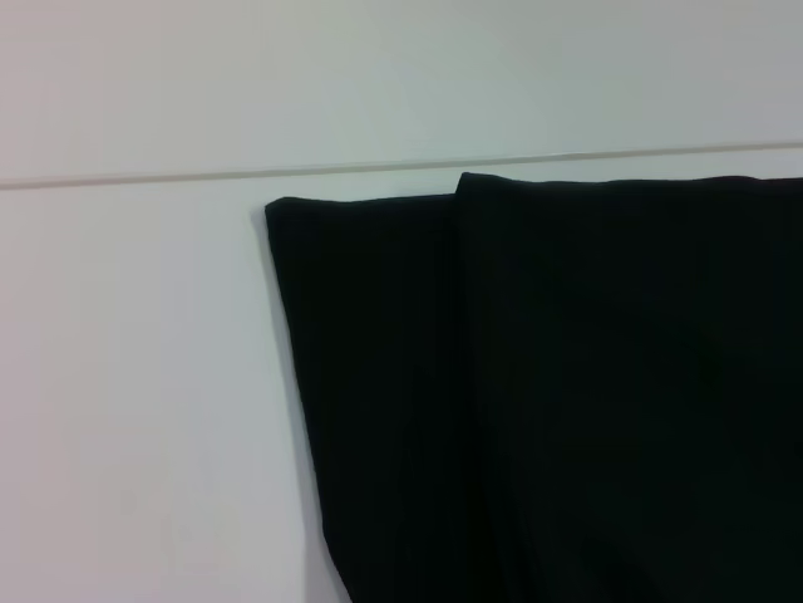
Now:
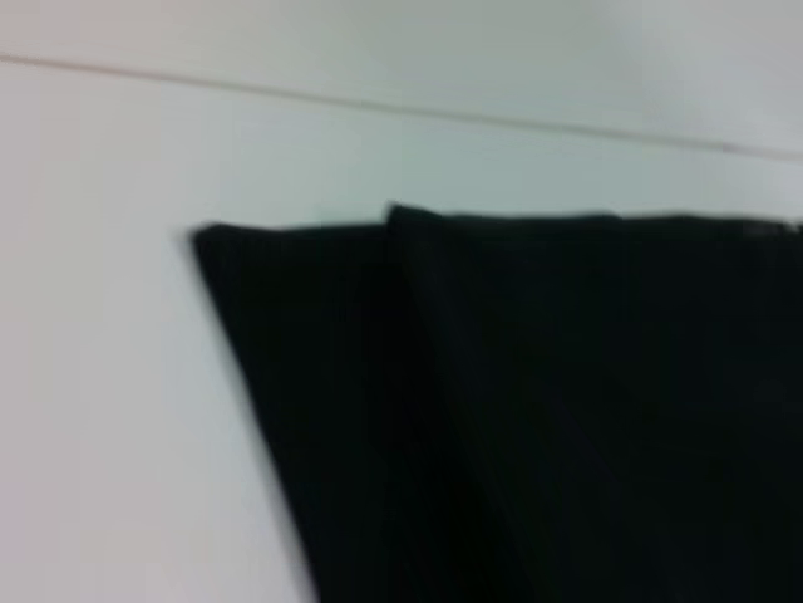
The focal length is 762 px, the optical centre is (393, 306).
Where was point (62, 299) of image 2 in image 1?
[277, 419]
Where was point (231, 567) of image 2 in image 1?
out of view
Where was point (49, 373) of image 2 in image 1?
[272, 502]
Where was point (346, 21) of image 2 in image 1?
[526, 56]
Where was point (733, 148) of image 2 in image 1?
out of view
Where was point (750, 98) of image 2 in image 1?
out of view
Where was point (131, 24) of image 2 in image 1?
[314, 109]
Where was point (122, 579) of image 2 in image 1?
out of view
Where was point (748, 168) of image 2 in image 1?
out of view
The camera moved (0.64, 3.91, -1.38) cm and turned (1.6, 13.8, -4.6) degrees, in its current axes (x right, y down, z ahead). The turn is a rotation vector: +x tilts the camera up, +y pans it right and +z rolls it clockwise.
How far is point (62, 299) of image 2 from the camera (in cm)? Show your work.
In image 1: (277, 419)
Lens distortion: small
Corrected for the turn = (277, 419) rotated by (-1.6, -13.8, 4.6) degrees = (67, 432)
Parallax in y = 432 − 299 = 133 px
Pixels from centre = 432 − 306 = 126 px
Depth = (focal length × move down − pixels from centre × move ahead) ÷ parallax = (762 × 3.91 − 126 × (-1.38)) ÷ 133 = (2979.42 − (-173.88)) ÷ 133 = 3153.3 ÷ 133 = 23.7 cm
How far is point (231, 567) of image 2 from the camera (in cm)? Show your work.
In image 1: out of view, so can't triangulate
Depth ≈ 21.0 cm
